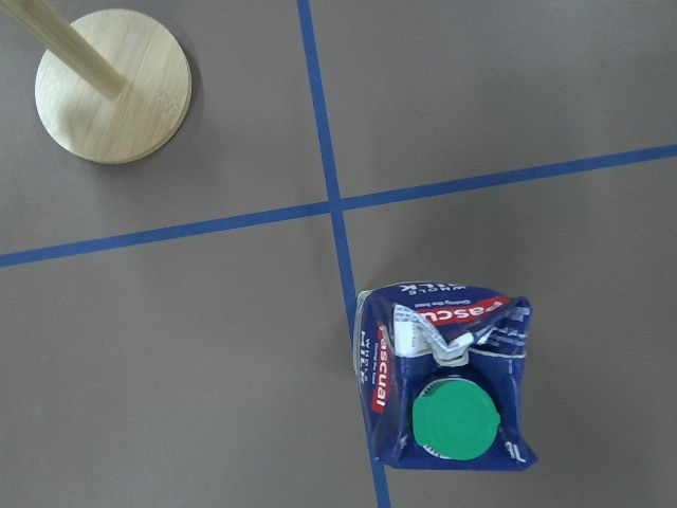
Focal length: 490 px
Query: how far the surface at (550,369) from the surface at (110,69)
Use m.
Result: 0.410
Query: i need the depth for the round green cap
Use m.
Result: 0.197
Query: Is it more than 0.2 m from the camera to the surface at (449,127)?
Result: Yep.
